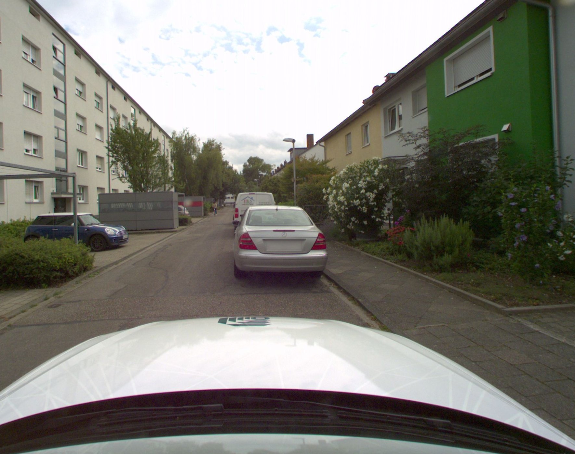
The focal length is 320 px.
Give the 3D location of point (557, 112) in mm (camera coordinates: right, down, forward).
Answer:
(5707, -2491, 7596)

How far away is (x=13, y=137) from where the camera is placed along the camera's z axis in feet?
48.4

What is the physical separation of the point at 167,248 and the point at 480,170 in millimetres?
9307

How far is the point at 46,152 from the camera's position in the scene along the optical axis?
58.4 feet

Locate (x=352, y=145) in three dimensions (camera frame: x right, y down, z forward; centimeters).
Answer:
(367, -480, 1915)

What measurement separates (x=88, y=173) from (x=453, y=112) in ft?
82.9

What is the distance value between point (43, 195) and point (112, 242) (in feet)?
37.6

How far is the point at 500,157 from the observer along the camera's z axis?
274 inches

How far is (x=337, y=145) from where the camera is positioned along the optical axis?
21904mm

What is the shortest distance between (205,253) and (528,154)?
8201 mm

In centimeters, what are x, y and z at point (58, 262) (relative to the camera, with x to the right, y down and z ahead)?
(-453, 70, 568)

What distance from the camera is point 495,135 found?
8544 millimetres

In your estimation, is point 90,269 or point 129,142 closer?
point 90,269

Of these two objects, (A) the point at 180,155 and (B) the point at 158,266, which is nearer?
(B) the point at 158,266

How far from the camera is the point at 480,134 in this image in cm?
782

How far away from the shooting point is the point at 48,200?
1817 centimetres

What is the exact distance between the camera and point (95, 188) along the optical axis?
24714 mm

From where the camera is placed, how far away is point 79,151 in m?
22.5

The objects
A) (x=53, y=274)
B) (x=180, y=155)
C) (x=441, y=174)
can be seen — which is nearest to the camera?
(x=53, y=274)

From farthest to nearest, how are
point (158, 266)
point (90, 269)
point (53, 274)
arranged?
point (158, 266)
point (90, 269)
point (53, 274)

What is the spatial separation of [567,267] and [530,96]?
389 centimetres

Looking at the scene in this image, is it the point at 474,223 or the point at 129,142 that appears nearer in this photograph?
the point at 474,223

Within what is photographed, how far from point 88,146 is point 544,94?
1078 inches
